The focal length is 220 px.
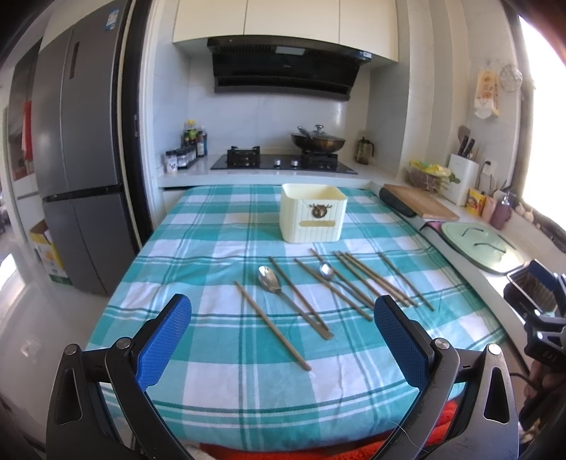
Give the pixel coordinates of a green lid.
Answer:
(481, 244)

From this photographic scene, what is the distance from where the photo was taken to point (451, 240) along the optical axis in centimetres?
48.8

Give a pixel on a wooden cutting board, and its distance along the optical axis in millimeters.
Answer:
(421, 202), 733 millimeters

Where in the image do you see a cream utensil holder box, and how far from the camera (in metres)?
(313, 212), 0.538 metres

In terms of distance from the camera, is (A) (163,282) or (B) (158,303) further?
(A) (163,282)

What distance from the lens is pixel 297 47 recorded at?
2.745 ft

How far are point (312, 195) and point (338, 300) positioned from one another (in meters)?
0.340

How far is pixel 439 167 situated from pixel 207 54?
1557 mm

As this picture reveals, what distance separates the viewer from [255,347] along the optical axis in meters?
0.308

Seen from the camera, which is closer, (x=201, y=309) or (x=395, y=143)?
(x=201, y=309)

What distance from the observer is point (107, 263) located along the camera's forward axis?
3.326 feet

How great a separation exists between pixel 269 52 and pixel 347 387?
1.430 meters

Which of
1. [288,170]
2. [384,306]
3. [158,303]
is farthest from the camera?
[288,170]

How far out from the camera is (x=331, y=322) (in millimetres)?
357

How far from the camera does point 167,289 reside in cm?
39.2

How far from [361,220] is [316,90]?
979mm

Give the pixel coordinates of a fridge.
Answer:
(78, 152)

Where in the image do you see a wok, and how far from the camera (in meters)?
[318, 142], 1.061 meters

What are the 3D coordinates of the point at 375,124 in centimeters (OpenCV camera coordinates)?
(64.4, -75.3, 125.6)

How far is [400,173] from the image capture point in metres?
1.083

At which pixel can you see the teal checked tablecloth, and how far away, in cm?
[226, 382], 24.8 cm

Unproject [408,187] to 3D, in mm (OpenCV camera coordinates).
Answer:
(609, -223, 900)

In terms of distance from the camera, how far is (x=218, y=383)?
0.245m
